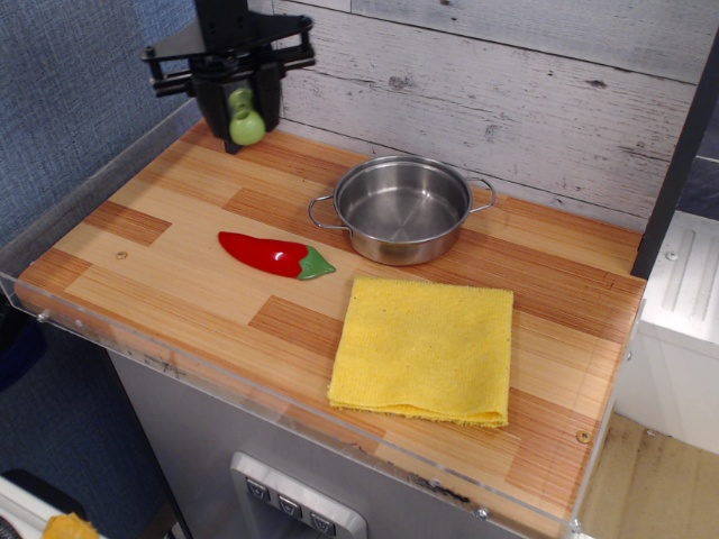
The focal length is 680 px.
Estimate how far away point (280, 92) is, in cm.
42.8
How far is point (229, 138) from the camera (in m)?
0.445
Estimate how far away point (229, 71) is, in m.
0.417
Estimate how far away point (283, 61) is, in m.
0.423
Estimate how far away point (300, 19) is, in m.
0.412
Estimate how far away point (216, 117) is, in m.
0.428
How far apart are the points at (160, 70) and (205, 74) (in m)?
0.026
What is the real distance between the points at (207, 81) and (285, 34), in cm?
5.5
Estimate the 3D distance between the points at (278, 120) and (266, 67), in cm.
4.1
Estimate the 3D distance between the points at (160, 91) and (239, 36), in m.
0.061
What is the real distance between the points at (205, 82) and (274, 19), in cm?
5.7
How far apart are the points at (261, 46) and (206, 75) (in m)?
0.039
